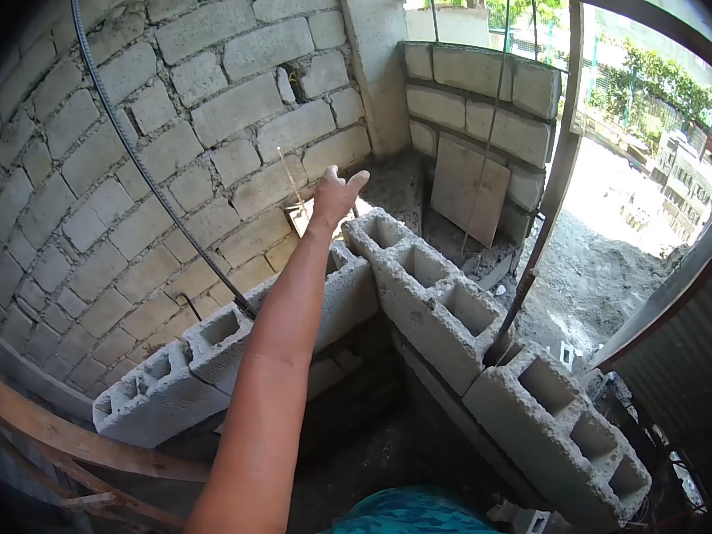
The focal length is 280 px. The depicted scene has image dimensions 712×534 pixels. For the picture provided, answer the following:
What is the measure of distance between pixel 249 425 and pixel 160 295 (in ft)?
4.651

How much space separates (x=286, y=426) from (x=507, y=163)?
1187mm

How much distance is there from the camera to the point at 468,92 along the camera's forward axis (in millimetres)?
908

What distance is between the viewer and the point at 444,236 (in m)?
1.344

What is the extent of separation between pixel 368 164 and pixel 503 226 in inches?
33.00

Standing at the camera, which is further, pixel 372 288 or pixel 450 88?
pixel 450 88

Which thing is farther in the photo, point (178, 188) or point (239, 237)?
point (239, 237)

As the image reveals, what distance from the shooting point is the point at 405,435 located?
46.54 inches

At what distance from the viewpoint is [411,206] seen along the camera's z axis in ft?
3.913

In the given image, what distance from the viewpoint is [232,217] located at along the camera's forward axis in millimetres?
1252

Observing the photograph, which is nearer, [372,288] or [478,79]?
[372,288]

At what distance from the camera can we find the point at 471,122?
1007 millimetres

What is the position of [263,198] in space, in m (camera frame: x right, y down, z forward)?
(-0.462, -0.344, 1.291)

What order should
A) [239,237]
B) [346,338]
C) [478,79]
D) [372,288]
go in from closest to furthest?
[372,288] → [346,338] → [478,79] → [239,237]

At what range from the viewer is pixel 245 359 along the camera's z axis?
0.275 meters

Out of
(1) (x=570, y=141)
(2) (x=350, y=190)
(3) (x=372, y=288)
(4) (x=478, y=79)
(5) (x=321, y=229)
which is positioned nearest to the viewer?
(5) (x=321, y=229)

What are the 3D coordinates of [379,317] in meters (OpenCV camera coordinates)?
(0.056, 0.121, 0.645)

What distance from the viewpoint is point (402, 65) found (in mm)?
1112

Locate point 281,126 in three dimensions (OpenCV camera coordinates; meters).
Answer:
(-0.352, -0.653, 1.127)

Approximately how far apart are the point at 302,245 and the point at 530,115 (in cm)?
94.2

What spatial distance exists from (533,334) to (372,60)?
1721mm

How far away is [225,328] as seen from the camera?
0.472m

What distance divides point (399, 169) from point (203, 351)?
132.6 cm
